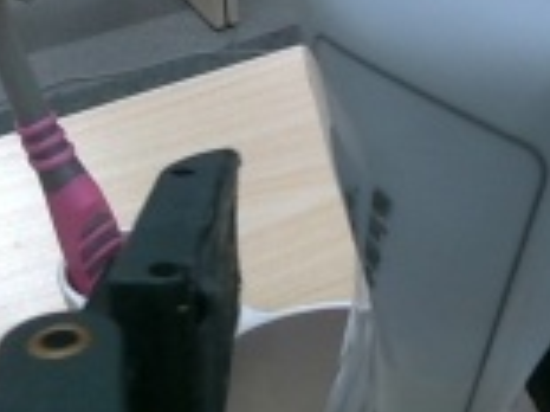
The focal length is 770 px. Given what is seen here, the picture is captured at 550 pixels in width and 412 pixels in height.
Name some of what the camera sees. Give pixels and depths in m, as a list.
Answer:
- tube [477,175]: 0.050 m

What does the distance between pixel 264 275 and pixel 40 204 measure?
0.105 m

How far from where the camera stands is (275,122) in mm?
359

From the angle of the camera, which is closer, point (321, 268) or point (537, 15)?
point (537, 15)

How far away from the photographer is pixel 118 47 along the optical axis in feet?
5.511

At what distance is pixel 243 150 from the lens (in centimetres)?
34.5

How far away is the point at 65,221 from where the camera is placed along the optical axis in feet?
0.484

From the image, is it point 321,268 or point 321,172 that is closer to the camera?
point 321,268

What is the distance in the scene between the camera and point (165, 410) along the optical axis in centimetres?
7.8

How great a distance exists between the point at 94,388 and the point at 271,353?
0.277 ft

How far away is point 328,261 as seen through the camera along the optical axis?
0.290 metres

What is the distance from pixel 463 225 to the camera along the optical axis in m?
0.052

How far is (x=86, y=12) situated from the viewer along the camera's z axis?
1809mm

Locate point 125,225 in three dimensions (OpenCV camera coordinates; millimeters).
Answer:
(-59, 7, 311)

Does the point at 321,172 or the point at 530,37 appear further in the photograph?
the point at 321,172

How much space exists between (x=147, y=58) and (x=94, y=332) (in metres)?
1.622

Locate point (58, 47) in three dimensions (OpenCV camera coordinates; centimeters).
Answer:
(-47.3, -34.8, 169.3)
